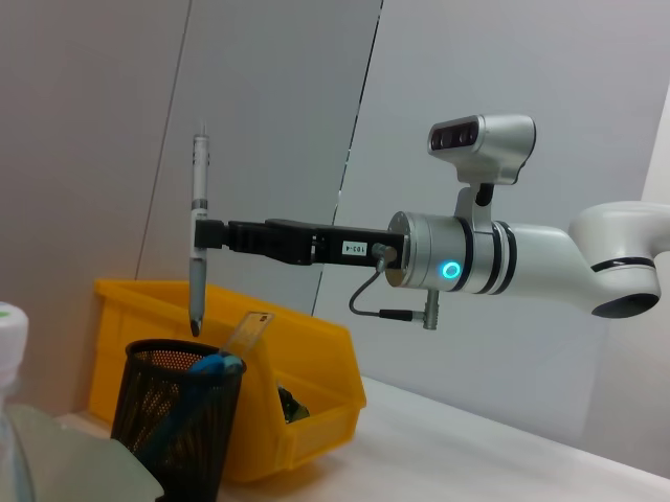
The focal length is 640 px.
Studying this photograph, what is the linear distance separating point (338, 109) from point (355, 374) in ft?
1.459

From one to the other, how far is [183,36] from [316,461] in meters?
0.410

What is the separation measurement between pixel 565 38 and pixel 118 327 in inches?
26.81

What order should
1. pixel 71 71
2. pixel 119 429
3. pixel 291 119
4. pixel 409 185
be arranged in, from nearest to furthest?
pixel 119 429 < pixel 71 71 < pixel 291 119 < pixel 409 185

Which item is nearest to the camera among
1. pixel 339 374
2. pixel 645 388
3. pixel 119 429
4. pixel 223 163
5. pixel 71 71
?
pixel 119 429

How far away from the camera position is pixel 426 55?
920 mm

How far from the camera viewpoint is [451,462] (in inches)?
26.05

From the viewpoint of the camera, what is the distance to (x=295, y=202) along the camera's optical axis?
84.5 cm

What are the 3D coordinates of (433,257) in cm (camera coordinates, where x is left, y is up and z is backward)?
(-8.6, -0.4, -51.8)

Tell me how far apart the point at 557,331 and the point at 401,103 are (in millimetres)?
388

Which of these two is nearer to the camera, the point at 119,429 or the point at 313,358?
the point at 119,429

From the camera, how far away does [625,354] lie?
2230 mm

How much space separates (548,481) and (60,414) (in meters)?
0.484

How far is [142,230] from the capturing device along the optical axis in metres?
0.596

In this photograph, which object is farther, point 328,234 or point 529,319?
point 529,319

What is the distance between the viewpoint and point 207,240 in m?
0.482

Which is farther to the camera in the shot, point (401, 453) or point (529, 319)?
point (529, 319)

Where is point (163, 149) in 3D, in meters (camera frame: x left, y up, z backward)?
(0.154, 0.098, -0.598)

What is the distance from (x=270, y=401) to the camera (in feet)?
1.535

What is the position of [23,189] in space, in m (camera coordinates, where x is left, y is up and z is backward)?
(0.224, 0.047, -0.474)

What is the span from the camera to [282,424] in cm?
46.6

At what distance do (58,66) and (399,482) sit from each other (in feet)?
1.472

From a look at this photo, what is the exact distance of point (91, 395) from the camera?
0.574 m
